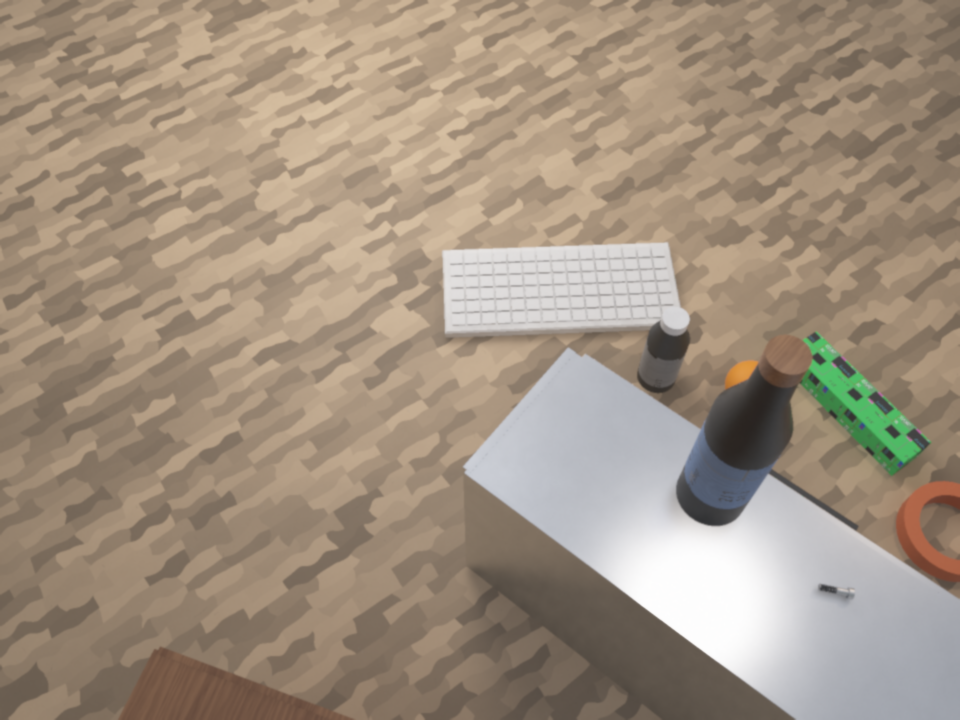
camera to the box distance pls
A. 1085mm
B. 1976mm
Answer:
A
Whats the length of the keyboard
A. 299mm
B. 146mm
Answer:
A
